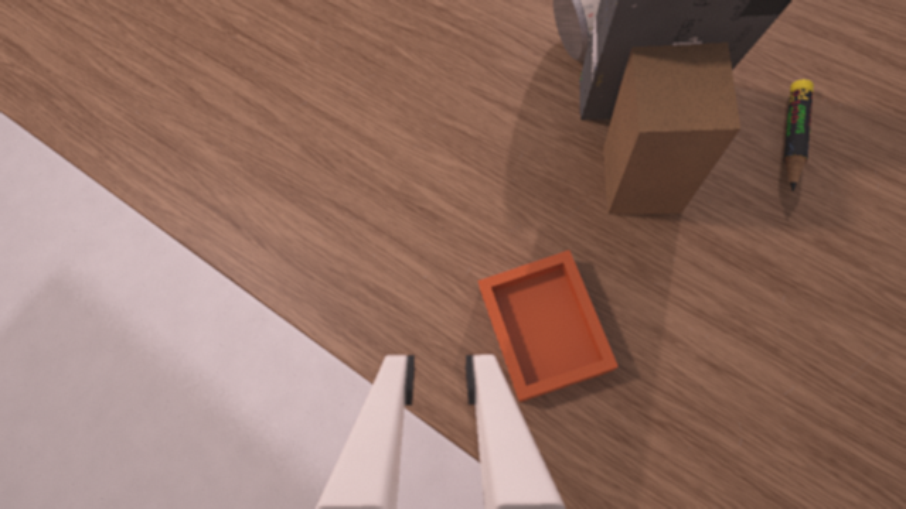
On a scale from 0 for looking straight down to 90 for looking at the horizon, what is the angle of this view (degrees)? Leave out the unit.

19

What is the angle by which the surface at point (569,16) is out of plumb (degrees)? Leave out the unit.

1

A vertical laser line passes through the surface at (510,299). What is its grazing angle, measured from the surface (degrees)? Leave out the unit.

90

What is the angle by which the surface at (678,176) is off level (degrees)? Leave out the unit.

90

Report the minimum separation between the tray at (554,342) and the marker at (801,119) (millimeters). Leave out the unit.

192

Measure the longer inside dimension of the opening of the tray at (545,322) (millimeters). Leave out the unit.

82

